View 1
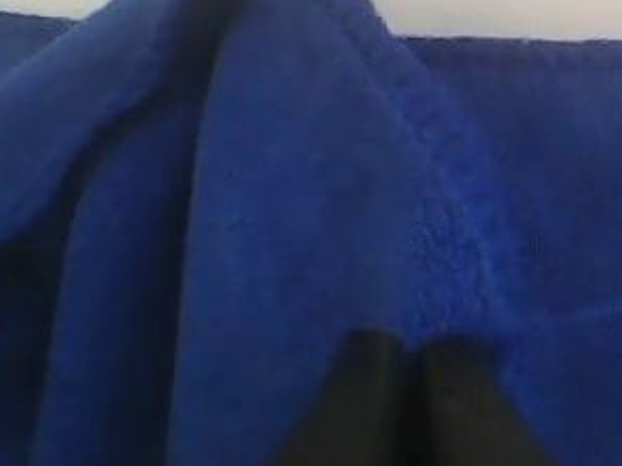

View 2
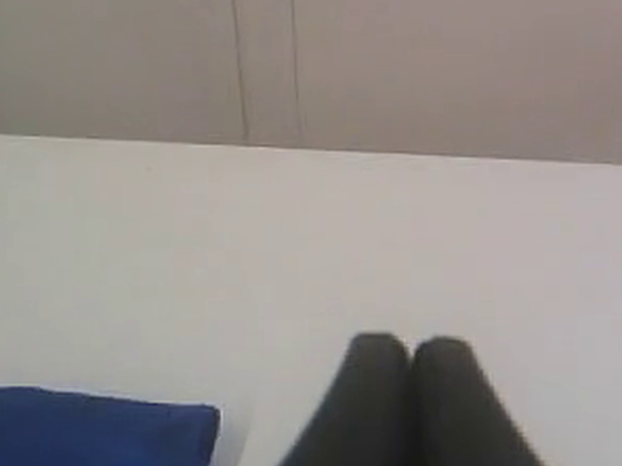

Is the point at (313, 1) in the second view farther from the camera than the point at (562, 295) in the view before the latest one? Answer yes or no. Yes.
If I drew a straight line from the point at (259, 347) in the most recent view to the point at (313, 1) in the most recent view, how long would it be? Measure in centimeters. Around 44.0cm.
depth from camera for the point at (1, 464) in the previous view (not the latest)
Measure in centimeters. Around 19.0cm.
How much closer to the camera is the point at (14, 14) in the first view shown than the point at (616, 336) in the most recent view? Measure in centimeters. 31.6cm.
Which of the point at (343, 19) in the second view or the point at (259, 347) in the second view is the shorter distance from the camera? The point at (259, 347) in the second view.
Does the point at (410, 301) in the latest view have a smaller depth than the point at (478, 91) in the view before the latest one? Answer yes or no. No.
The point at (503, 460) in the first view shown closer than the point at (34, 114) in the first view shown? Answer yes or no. Yes.
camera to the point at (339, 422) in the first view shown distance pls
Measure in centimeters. Around 9.6cm.
